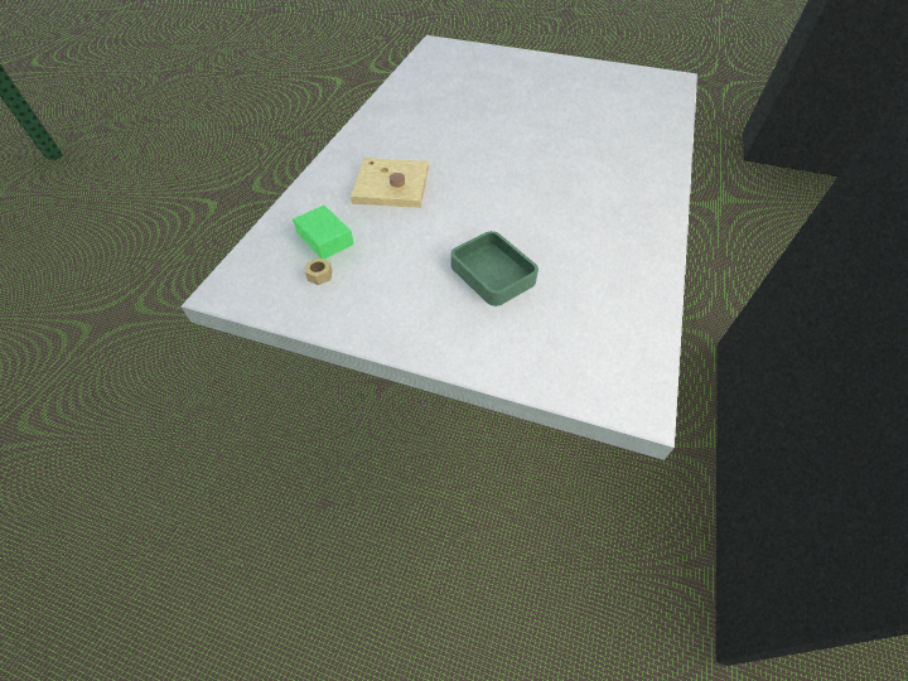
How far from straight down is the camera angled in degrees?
38 deg
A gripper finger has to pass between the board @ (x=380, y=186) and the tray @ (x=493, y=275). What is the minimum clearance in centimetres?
10.3 cm
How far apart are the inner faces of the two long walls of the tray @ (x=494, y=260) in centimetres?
5.9 cm
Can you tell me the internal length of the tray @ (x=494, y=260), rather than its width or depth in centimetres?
7.6 cm
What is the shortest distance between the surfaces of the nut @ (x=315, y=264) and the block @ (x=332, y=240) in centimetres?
0.9 cm
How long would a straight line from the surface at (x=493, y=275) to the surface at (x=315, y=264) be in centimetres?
19.6 cm
